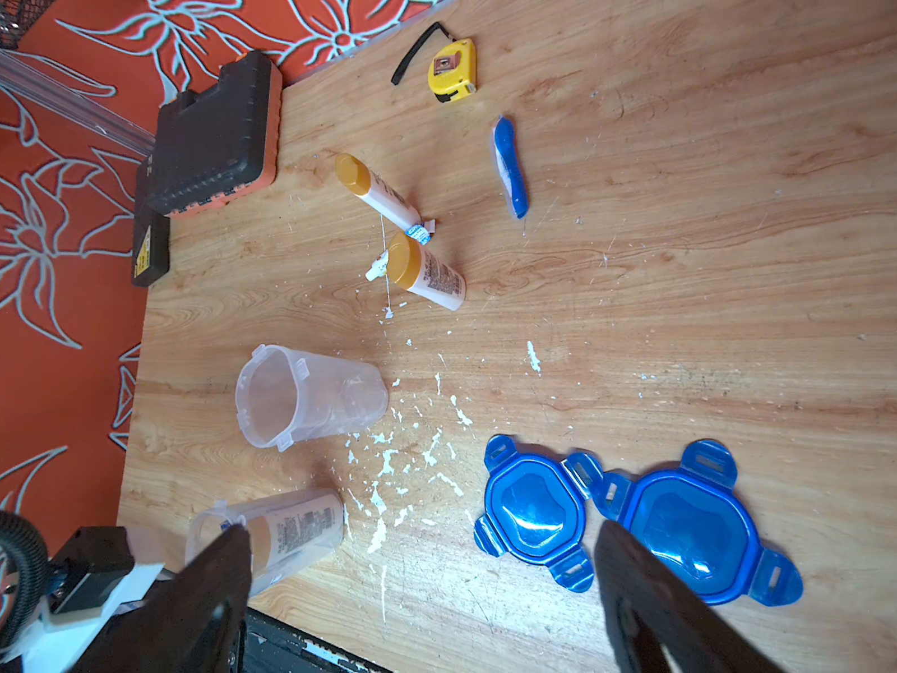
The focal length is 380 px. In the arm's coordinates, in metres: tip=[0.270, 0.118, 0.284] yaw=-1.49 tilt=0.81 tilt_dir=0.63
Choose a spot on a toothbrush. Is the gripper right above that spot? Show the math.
Toothbrush: at (509, 166)
Spot straight below the gripper: (577, 451)
Offset right in the image ≈ -0.044 m
Offset up in the image ≈ 0.258 m
Image right, in the arm's axes = (cos(yaw), sin(yaw)) = (cos(-1.49), sin(-1.49)) = (0.081, -0.997)
Image up, in the arm's axes = (-sin(yaw), cos(yaw)) = (0.997, 0.081)
Move = offset right · image right + offset up · image up = -0.044 · (0.081, -0.997) + 0.258 · (0.997, 0.081) = (0.254, 0.065) m
New position = tip + move = (0.270, 0.118) + (0.254, 0.065) = (0.524, 0.183) m
Length of the move = √(0.254² + 0.065²) = 0.262 m
Lined up (within 0.02 m)? 0.262 ≥ 0.02, so no
